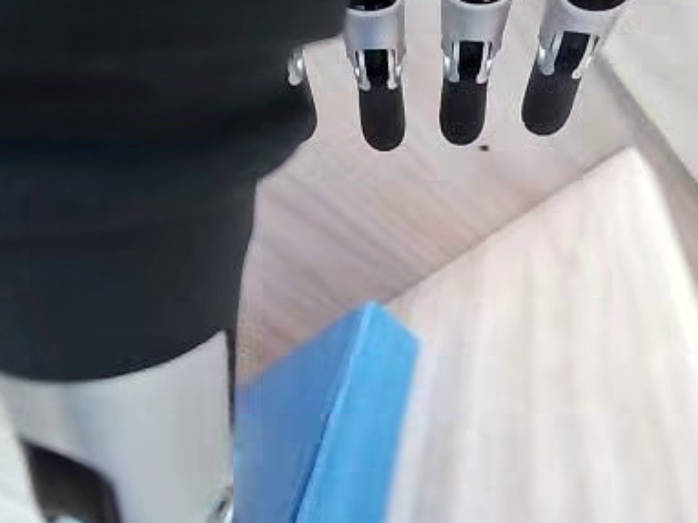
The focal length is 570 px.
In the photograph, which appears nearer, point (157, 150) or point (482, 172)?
point (157, 150)

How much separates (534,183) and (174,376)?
30.8 cm

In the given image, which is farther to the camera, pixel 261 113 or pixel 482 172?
pixel 482 172

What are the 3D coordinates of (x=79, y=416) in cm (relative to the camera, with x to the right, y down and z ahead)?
(-2.9, 1.7, 6.1)

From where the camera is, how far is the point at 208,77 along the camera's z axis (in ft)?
0.169

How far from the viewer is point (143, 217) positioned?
0.173 feet

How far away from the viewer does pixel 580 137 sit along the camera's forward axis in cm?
31.2

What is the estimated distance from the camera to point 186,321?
61 millimetres

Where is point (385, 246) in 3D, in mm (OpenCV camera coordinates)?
(24, -9, 387)

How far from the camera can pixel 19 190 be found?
4.8 cm

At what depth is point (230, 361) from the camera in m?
0.070

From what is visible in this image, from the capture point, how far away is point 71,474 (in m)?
0.064

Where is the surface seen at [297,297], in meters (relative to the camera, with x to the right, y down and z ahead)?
(-0.036, 0.026, 0.404)

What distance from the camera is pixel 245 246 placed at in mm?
66

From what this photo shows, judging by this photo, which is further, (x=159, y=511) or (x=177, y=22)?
(x=159, y=511)

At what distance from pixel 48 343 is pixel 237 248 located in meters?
0.021

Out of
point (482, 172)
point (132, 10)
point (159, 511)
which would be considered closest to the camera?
point (132, 10)

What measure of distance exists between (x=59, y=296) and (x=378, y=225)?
33.0 centimetres

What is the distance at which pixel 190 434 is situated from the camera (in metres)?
0.067

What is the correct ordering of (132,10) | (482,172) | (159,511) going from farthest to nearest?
(482,172) → (159,511) → (132,10)

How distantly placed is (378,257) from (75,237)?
0.341 m

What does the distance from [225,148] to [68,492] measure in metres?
0.044
